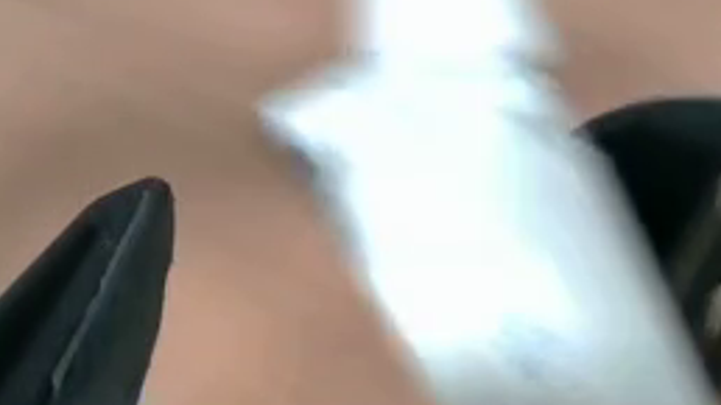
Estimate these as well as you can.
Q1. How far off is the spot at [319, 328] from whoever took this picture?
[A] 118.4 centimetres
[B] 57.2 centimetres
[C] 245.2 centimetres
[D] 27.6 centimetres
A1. [B]

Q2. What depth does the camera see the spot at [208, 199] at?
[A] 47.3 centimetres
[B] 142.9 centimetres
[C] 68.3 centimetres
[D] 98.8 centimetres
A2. [C]

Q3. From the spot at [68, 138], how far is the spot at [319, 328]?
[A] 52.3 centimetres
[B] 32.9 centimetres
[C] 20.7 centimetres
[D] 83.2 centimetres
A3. [B]

